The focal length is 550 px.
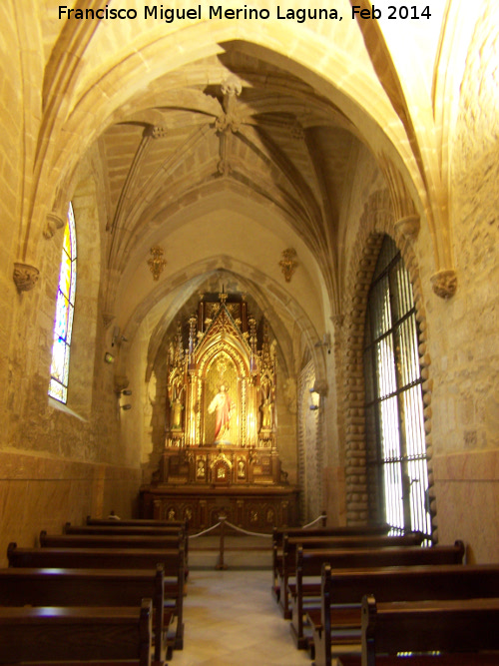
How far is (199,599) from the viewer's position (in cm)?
704

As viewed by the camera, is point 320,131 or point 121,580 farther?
point 320,131

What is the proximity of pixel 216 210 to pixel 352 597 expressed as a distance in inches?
394

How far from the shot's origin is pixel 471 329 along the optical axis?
17.8ft

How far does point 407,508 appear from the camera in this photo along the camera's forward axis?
8156mm

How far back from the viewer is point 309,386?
15.7m

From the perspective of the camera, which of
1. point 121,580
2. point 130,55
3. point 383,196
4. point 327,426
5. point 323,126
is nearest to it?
point 121,580

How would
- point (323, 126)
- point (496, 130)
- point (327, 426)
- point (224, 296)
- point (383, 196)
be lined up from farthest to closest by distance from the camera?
point (224, 296), point (327, 426), point (323, 126), point (383, 196), point (496, 130)

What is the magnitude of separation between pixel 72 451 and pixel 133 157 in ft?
17.5

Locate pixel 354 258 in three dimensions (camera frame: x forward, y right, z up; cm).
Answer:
(1004, 191, 136)

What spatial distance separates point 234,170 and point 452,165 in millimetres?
6022

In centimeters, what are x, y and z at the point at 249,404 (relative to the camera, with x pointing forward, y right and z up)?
(1667, 2, -216)

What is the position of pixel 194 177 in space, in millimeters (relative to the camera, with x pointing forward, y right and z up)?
(11352, -1135, 3191)

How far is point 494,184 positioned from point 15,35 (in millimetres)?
5152

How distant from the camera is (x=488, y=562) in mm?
4828

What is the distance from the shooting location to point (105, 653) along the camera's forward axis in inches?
101

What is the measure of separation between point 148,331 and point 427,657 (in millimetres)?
14693

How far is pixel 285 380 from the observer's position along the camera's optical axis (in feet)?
57.8

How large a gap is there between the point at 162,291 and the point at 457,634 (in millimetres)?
10875

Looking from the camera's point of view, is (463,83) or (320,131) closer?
(463,83)

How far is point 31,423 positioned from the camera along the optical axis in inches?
261

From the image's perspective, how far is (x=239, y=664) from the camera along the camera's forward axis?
4.53 meters
